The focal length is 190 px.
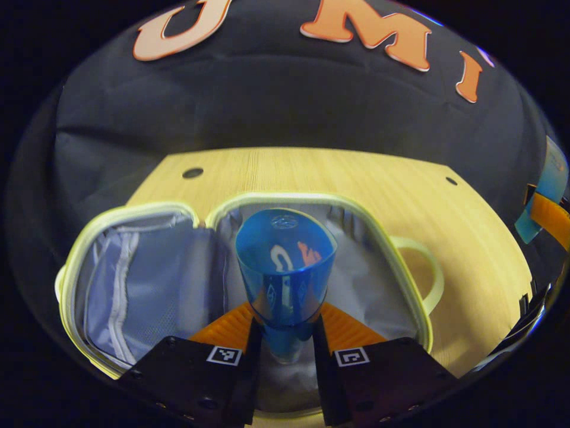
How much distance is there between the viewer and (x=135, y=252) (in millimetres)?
216

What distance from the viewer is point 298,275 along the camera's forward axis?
2.54 inches

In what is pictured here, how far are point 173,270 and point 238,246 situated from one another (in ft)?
0.592

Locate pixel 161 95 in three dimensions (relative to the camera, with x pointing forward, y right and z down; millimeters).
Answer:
(318, -319, -349)

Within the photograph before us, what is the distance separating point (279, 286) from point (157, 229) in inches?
10.75

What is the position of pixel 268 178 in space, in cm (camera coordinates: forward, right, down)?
(43.6, -3.8, -9.4)

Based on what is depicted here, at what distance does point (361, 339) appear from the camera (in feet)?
0.247

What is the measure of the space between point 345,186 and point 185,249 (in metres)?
0.364

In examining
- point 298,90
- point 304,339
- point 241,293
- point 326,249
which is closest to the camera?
point 326,249

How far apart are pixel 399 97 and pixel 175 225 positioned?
0.658 meters

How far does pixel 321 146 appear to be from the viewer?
53.9cm

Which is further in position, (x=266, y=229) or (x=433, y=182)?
(x=433, y=182)

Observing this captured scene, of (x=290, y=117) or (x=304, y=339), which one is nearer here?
(x=304, y=339)

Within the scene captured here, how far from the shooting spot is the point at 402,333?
0.130m

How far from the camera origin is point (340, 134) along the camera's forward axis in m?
0.500

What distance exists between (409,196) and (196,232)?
0.482 m

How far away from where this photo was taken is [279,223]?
0.263 ft

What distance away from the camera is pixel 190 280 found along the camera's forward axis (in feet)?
0.541

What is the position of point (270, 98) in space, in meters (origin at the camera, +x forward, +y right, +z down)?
(0.395, -0.038, -0.327)

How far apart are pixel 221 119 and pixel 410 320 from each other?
1.923 feet

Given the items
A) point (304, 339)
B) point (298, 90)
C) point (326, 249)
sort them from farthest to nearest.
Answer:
point (298, 90) → point (304, 339) → point (326, 249)

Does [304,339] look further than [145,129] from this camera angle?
No

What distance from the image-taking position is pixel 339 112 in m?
0.435
